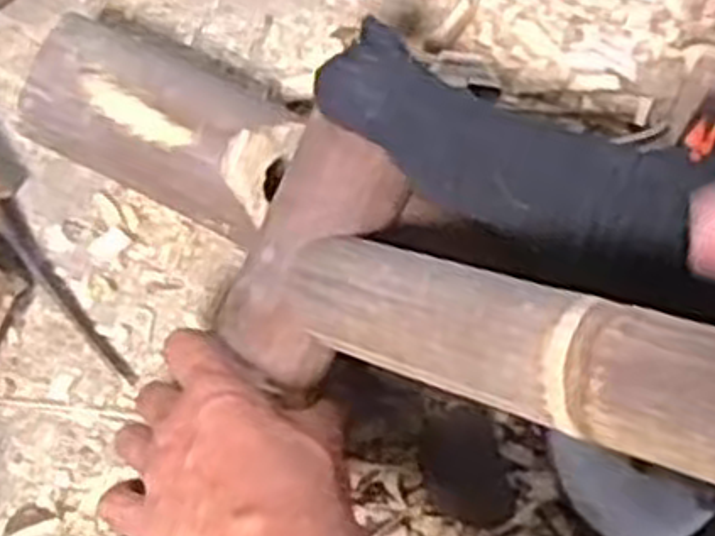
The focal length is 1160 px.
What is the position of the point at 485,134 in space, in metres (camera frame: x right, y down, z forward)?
(0.060, -0.064, 0.565)

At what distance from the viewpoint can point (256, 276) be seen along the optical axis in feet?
1.882

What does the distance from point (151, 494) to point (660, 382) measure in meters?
0.231

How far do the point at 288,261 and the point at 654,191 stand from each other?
0.564 ft

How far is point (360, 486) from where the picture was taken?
2.063ft

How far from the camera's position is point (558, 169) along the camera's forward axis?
21.98 inches

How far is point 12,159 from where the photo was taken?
25.90 inches

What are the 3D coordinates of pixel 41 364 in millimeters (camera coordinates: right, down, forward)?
(-174, 54, 633)

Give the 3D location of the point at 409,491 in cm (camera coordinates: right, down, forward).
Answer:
(2.6, 11.6, 63.2)

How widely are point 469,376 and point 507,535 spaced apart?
0.162 metres

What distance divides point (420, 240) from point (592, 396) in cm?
18.7

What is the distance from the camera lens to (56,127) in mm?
622

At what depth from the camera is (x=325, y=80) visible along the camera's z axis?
57.2 centimetres

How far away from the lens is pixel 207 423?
526 mm

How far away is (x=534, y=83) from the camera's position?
2.301 feet

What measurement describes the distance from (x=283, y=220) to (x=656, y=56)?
0.893ft

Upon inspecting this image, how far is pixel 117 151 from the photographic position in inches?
24.35

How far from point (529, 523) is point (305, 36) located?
302mm
